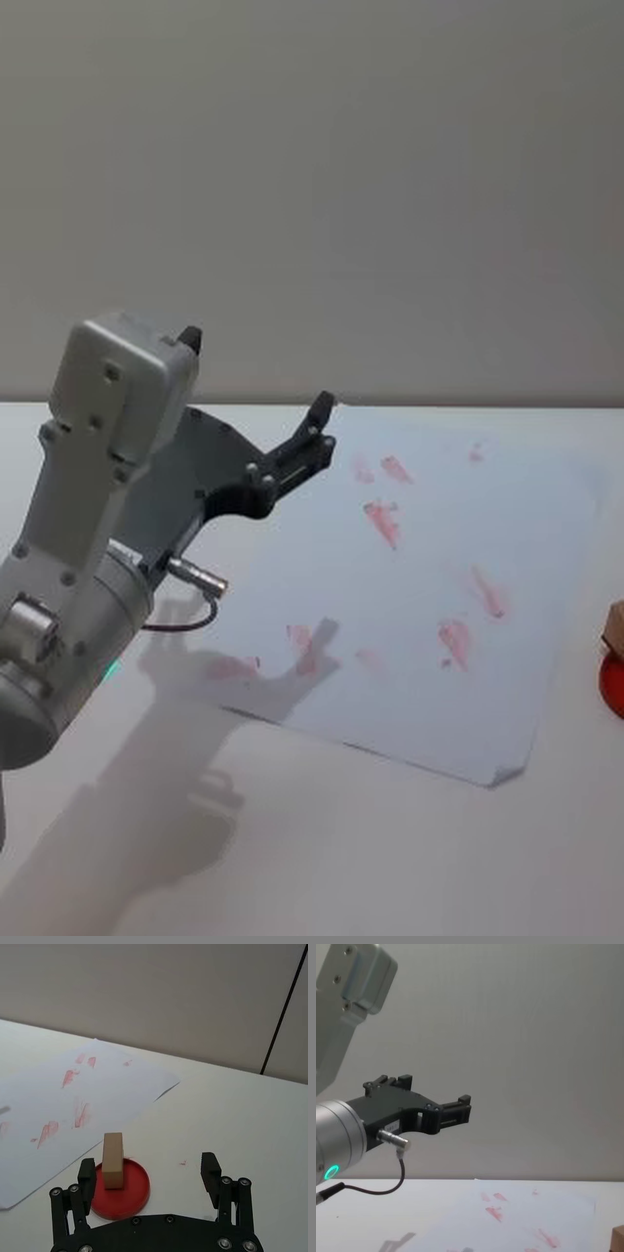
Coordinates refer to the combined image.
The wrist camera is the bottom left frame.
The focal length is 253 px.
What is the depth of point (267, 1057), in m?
0.42
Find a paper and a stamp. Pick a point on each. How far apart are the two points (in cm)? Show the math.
Paper: pixel (21, 1137), depth ≈ 30.8 cm
Stamp: pixel (111, 1159), depth ≈ 23.8 cm
Offset in the image plane ≈ 12.0 cm
Depth offset = 30.8 − 23.8 = 7.0 cm
Straight-line distance = √(offset in the image plane² + depth offset²) = √(12.0² + 7.0²) = 13.9 cm
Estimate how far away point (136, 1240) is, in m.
0.10
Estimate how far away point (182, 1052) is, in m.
0.46
